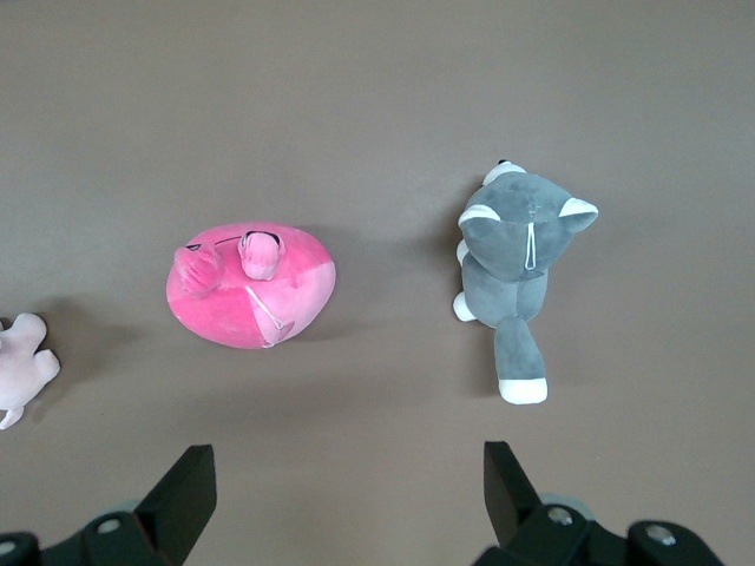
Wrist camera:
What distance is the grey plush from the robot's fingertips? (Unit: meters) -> 0.348
